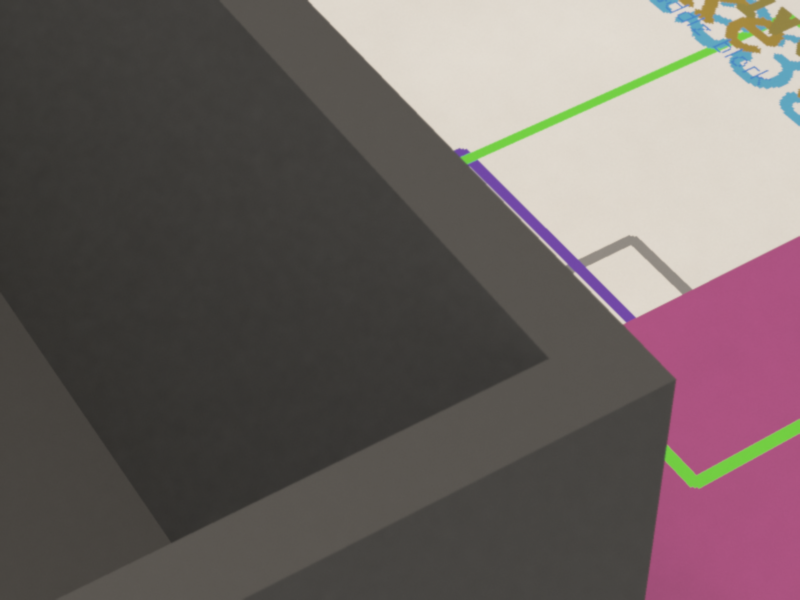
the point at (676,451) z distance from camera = 0.545 m
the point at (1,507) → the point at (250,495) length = 0.121 m
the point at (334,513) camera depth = 0.255 m
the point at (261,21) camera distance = 0.326 m
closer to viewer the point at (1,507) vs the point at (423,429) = The point at (423,429)
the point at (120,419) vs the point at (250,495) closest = The point at (250,495)
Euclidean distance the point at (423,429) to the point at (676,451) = 0.291 m
